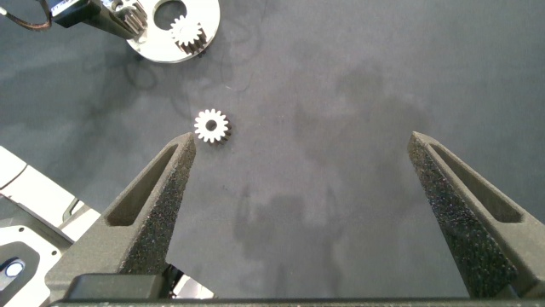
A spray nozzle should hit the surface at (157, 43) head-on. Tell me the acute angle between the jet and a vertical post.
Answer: 2 degrees
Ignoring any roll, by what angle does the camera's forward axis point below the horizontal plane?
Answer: 83 degrees
